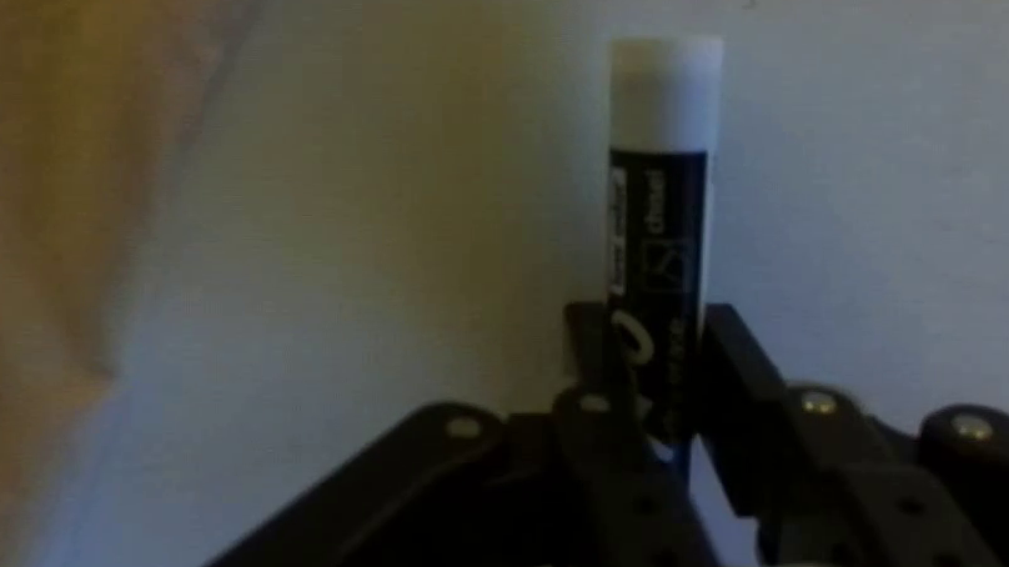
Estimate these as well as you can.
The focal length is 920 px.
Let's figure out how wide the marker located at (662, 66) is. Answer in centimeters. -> Around 1.6 cm across.
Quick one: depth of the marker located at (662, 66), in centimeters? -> 14.5 cm or so.
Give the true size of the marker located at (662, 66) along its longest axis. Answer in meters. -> Roughly 0.068 m at its longest.
